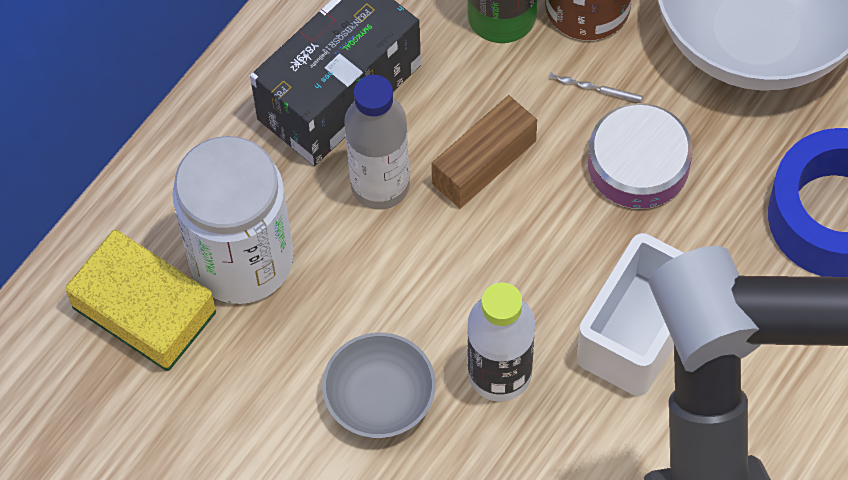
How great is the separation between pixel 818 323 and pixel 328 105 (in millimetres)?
535

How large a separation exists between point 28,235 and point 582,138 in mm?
645

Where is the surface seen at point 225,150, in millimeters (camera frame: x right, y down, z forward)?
(-153, -69, 1813)

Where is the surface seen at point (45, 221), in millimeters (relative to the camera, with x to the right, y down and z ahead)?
(-379, -19, 2353)

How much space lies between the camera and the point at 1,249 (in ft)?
7.55

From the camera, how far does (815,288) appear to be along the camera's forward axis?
4.998 feet

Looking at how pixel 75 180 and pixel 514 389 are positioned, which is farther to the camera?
pixel 75 180

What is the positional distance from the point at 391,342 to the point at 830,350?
0.35 m

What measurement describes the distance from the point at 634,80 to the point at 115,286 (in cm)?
47.5

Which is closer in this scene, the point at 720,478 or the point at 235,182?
the point at 720,478

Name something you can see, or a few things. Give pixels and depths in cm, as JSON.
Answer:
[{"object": "bin", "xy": [628, 321], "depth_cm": 189.5}]

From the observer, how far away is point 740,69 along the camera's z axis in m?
1.99

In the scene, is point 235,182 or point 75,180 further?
point 75,180

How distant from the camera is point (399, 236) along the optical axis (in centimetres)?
193.6

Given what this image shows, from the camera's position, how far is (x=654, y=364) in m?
1.83

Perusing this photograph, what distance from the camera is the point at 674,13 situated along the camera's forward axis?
6.528 ft

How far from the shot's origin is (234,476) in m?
1.85

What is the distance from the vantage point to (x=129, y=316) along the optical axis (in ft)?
6.12
